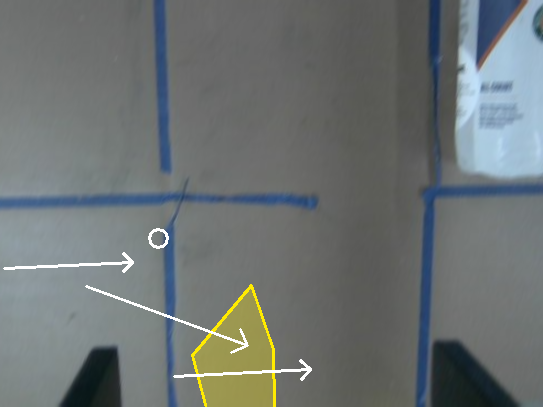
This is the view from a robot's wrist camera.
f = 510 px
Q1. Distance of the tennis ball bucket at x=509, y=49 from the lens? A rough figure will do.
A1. 15 in

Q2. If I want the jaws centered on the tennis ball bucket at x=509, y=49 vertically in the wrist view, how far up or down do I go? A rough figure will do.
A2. up 5 in

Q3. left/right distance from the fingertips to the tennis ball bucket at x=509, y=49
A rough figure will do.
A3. right 8 in

